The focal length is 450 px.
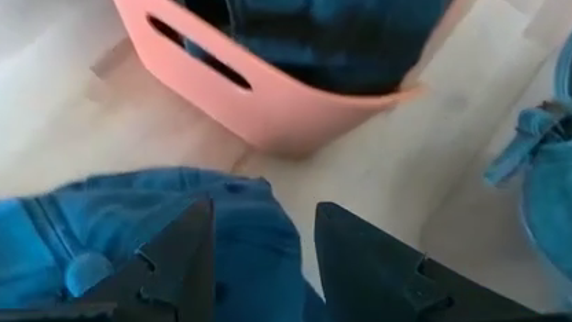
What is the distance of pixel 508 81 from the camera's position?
376 mm

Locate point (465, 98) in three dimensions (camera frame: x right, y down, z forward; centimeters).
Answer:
(13.7, -4.9, 36.1)

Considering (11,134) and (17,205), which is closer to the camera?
(17,205)

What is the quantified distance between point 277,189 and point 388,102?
0.424 feet

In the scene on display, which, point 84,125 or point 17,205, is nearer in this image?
point 17,205

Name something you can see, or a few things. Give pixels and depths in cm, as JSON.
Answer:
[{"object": "blue denim hat", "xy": [62, 249], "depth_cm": 16.7}, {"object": "top button", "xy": [84, 275], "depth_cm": 16.2}]

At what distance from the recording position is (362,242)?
8.5 cm

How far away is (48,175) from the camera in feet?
0.858

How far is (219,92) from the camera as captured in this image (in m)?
0.248

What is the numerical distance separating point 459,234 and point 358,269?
0.858 ft

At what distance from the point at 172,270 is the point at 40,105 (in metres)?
0.256

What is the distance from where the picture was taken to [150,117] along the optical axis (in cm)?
29.0

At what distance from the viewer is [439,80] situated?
36.0 cm

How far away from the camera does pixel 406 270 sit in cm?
7.4

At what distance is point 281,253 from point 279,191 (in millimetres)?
89

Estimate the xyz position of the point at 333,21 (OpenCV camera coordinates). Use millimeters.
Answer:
(20, -62, 199)

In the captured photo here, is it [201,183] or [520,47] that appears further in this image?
[520,47]

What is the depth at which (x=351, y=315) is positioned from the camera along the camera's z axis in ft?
0.287
